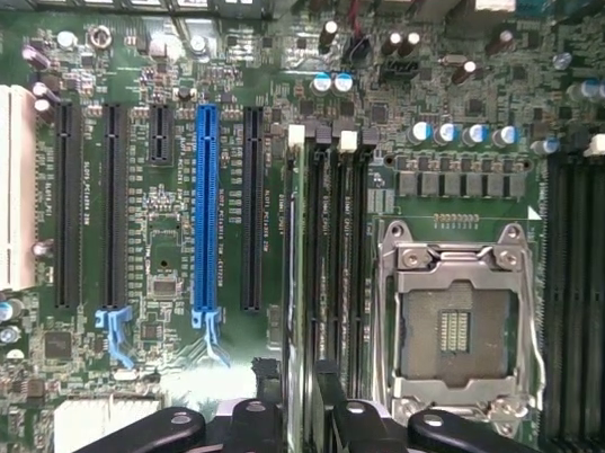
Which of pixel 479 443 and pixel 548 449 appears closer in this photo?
pixel 479 443

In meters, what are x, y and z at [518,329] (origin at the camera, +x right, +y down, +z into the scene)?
(0.101, 0.048, 0.212)

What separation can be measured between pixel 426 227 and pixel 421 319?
1.70 inches

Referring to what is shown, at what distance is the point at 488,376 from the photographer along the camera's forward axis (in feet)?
0.695

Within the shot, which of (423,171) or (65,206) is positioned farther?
(423,171)

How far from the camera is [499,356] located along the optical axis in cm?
21.3

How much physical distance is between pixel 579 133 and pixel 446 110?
0.188 feet

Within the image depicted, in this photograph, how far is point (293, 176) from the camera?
19.0 cm

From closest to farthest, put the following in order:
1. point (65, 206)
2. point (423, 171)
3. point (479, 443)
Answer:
point (479, 443)
point (65, 206)
point (423, 171)

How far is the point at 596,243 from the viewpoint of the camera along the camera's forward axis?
21.7 cm

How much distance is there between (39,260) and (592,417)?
0.269 meters

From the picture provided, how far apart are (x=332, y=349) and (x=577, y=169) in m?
0.143

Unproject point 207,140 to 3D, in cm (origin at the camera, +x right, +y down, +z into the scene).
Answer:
(-4.1, -3.8, 19.2)

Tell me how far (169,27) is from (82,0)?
0.123 ft

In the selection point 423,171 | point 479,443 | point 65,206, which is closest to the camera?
point 479,443

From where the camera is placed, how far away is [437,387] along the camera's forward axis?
8.15 inches

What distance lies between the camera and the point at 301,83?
205mm

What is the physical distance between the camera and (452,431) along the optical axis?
0.097 m

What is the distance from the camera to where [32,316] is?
0.192m

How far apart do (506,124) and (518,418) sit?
5.49 inches

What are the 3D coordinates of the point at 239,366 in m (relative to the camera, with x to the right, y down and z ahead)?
(-0.029, 0.065, 0.202)

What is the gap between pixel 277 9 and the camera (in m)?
0.203
